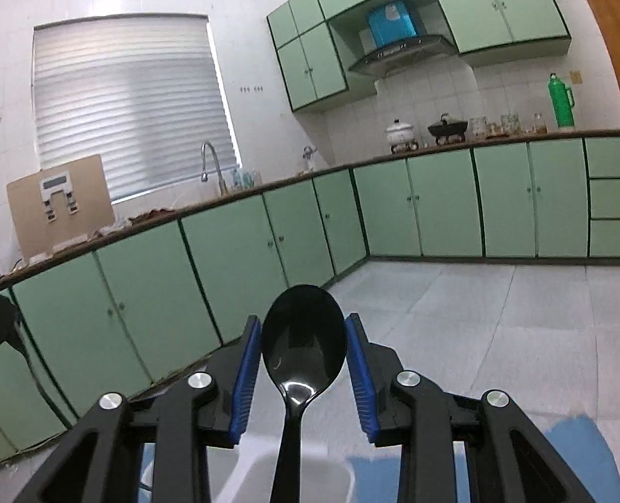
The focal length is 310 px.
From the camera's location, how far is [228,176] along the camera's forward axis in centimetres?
211.3

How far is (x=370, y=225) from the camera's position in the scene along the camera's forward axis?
91.54 inches

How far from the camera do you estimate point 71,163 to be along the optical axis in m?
1.105

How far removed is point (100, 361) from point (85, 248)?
1.653 ft

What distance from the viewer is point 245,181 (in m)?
2.157

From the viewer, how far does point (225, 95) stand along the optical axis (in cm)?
206.5

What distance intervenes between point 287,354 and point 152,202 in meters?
1.940

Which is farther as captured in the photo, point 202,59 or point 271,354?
point 202,59

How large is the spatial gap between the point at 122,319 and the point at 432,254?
6.380 feet

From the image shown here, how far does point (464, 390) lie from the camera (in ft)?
2.891

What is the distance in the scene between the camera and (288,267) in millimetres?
1794

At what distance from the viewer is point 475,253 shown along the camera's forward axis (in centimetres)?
180.3

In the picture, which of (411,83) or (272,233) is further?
(411,83)

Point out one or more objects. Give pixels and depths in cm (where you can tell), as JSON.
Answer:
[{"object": "blue mat", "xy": [575, 467]}, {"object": "black plastic spoon", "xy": [303, 363], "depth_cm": 10.4}, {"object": "tiled floor", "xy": [501, 319], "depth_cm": 118.3}]

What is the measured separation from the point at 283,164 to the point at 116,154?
1.359 meters

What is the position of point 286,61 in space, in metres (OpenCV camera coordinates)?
(-0.203, -1.708, 2.350)

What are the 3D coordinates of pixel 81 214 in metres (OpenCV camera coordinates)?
(-1.105, -0.173, 1.158)

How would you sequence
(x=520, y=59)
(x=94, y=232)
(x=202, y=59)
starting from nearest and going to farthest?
(x=94, y=232) → (x=520, y=59) → (x=202, y=59)
